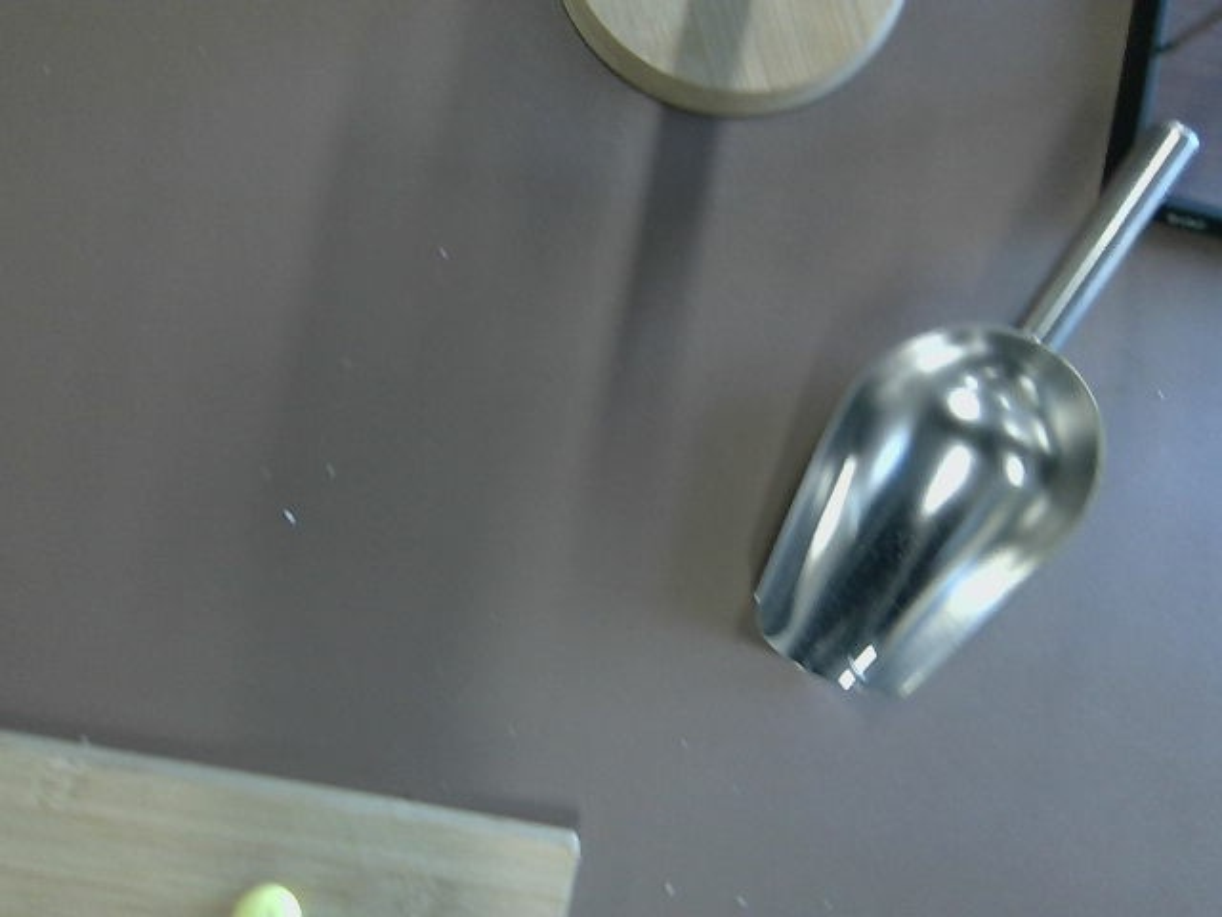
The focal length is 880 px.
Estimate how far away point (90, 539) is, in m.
0.333
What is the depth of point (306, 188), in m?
0.348
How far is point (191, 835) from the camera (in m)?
0.315
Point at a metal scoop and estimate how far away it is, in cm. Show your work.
Position in the image: (951, 469)
Edges: (926, 334), (1091, 493)
Size in the image = sqrt((1091 - 926)**2 + (493 - 334)**2) = 229 px
Actual size ~ 8.4 cm
Depth = focal length * actual size / size in the image = 880 * 8.4 / 229 = 32.3 cm
